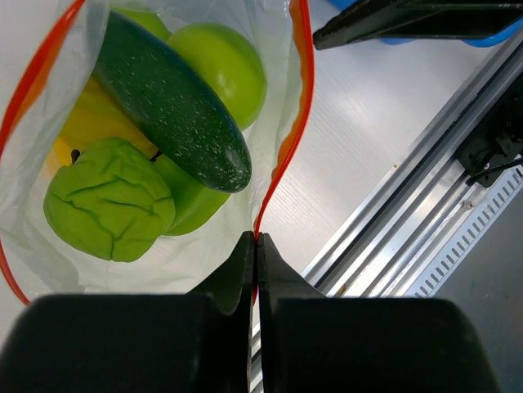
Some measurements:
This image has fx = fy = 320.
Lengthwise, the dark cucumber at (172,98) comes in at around eleven centimetres.
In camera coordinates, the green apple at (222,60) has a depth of twenty centimetres.
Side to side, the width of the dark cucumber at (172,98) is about four centimetres.
